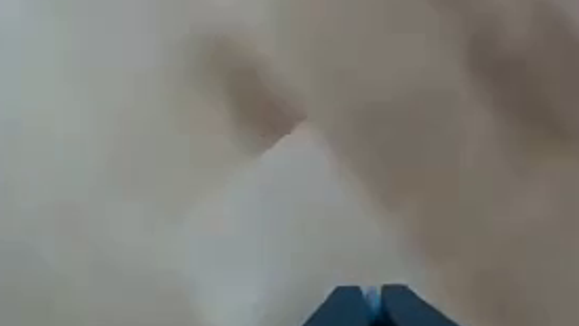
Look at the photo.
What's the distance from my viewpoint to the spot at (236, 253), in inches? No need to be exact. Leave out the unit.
5
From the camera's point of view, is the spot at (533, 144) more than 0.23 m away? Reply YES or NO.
NO
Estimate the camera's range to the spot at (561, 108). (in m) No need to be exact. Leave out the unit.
0.11
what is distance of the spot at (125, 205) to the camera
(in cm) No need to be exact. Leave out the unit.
12
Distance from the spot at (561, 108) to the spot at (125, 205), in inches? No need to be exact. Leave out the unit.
3
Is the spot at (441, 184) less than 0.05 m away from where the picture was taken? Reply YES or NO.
NO
